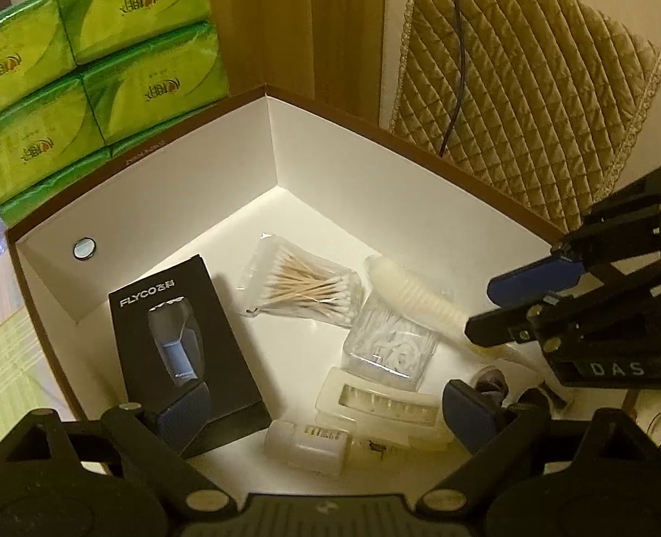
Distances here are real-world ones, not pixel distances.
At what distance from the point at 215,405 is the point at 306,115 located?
9.03 inches

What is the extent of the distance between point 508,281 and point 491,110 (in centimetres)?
51.3

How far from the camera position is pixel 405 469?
23.2cm

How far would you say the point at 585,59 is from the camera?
44.0 centimetres

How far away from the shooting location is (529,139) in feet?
1.89

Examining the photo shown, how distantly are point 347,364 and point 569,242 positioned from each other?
0.16 meters

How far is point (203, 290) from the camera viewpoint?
274 mm

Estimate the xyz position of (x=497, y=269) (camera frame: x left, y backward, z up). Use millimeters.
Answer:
(-112, -259, 0)

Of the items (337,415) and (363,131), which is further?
(363,131)

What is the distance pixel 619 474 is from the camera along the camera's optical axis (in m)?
0.06

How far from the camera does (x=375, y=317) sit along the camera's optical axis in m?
0.28

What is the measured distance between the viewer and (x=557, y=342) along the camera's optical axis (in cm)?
12.7

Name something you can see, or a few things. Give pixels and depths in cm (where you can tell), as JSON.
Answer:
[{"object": "cream brush", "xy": [412, 295], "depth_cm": 29.1}, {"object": "small white bottle", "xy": [309, 442], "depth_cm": 22.4}, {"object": "quilted cushion", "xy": [521, 92], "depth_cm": 54.3}, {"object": "black FLYCO shaver carton", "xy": [184, 342], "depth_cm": 24.5}, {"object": "cream hair clip", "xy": [379, 407], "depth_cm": 23.8}, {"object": "clear plastic case", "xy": [396, 347]}]

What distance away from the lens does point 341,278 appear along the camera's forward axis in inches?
11.80

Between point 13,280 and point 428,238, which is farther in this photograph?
point 13,280

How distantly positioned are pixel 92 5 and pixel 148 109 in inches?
4.74

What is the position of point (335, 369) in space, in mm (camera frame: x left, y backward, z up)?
(-3, -253, -64)

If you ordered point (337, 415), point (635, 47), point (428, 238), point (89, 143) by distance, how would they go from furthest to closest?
point (635, 47)
point (89, 143)
point (428, 238)
point (337, 415)
